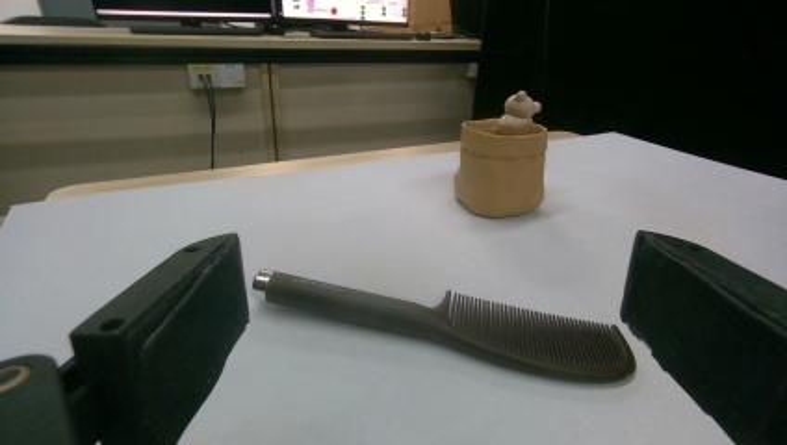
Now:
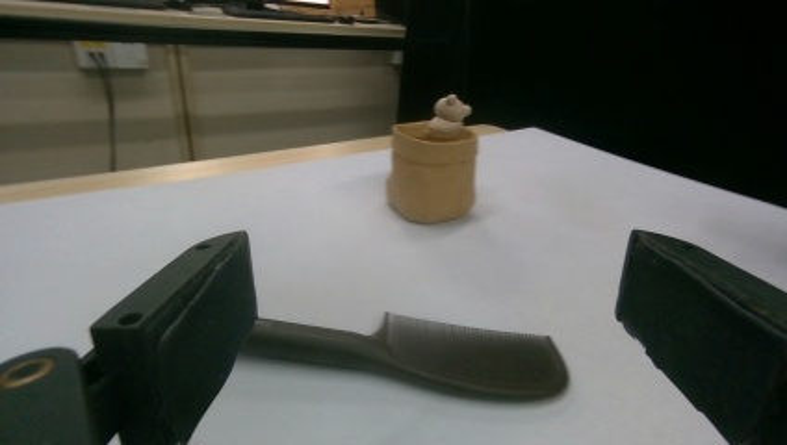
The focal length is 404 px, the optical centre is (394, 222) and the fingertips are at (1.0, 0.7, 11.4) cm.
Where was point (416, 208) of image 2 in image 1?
[483, 202]
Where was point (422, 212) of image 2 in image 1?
[489, 206]
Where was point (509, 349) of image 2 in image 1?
[571, 333]
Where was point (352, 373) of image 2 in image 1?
[413, 341]
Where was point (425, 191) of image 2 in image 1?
[493, 185]
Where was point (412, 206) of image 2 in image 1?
[479, 200]
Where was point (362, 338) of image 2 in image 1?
[425, 310]
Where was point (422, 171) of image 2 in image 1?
[489, 165]
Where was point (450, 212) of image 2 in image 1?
[517, 206]
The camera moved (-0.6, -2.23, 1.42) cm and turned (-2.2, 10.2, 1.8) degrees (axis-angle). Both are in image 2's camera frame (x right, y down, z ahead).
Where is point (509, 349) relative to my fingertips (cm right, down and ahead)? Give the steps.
In image 1: (571, 333)
Lens distortion: small
Without the rotation = (571, 333) rotated by (2.2, -10.2, -1.8) degrees = (492, 306)
Shift in y = 306 - 349 = -43 px
Pixels from centre = 306 - 222 = 84 px
Depth = (focal length · move down - pixels from centre · move ahead) / shift = (404 · (-2.23) - 84 · 1.42) / (-43) = (-900.92 - 119.28) / (-43) = -1020.2 / (-43) = 23.7 cm
Right of the camera = (x - centre x) · depth / focal length = (509 - 394) · 23.7 / 404 = 6.7 cm
Down from the camera = (y - centre y) · depth / focal length = (349 - 222) · 23.7 / 404 = 7.5 cm
From the fingertips = (right, down, depth) - fingertips = (6.7, 7.5, 23.7) - (1.0, 0.7, 11.4) = (5.7, 6.8, 12.3) cm
Is that point where the fingertips would close? no
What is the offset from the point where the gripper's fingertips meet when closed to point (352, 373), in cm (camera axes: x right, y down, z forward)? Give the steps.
In image 1: (413, 341)
Lens distortion: small
Without the rotation = (413, 341) rotated by (2.2, -10.2, -1.8) degrees = (344, 326)
Shift in y = 326 - 373 = -47 px
Pixels from centre = 326 - 222 = 104 px
Depth = (focal length · move down - pixels from centre · move ahead) / shift = (404 · (-2.23) - 104 · 1.42) / (-47) = (-900.92 - 147.68) / (-47) = -1048.6 / (-47) = 22.3 cm
Right of the camera = (x - centre x) · depth / focal length = (352 - 394) · 22.3 / 404 = -2.3 cm
Down from the camera = (y - centre y) · depth / focal length = (373 - 222) · 22.3 / 404 = 8.3 cm
From the fingertips = (right, down, depth) - fingertips = (-2.3, 8.3, 22.3) - (1.0, 0.7, 11.4) = (-3.3, 7.6, 10.9) cm
Is that point where the fingertips would close? no
